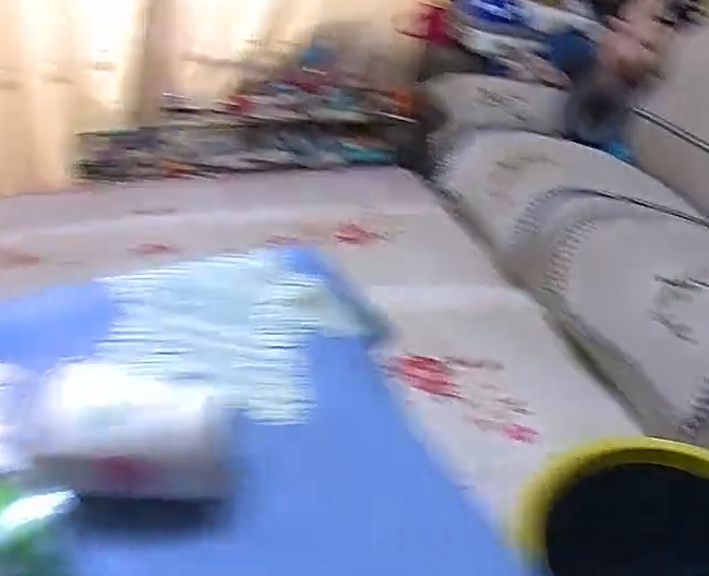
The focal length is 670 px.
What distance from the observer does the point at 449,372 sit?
1.376 m

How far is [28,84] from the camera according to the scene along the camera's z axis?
2531 millimetres

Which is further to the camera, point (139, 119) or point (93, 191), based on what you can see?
point (139, 119)

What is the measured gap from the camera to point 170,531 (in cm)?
30.7

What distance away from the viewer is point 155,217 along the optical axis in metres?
2.100

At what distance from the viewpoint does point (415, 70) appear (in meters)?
2.843

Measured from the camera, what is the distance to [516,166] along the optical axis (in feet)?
5.928

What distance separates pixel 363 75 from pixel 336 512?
2.769m

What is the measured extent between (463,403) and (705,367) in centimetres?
47.5

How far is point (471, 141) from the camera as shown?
6.822 feet

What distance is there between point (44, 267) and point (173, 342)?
5.016ft

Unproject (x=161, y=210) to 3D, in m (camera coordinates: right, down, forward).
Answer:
(-0.635, -0.272, 2.164)

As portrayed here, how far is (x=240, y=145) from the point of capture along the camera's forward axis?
100.80 inches

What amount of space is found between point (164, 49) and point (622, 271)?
2.165 meters

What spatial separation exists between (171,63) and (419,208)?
1.313m

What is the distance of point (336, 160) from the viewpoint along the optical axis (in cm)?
258.0

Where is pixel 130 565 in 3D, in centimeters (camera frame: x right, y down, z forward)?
(-10.9, 12.7, 28.6)

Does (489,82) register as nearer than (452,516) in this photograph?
No

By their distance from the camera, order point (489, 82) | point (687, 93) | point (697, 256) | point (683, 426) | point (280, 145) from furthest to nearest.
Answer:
point (280, 145)
point (489, 82)
point (687, 93)
point (697, 256)
point (683, 426)

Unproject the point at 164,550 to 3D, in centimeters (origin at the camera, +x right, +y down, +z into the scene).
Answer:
(-9.4, 12.3, 29.6)

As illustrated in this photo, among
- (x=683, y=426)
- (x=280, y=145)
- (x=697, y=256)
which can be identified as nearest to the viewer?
(x=683, y=426)

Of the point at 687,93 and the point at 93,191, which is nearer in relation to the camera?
the point at 687,93

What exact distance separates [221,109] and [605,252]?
1.782 meters
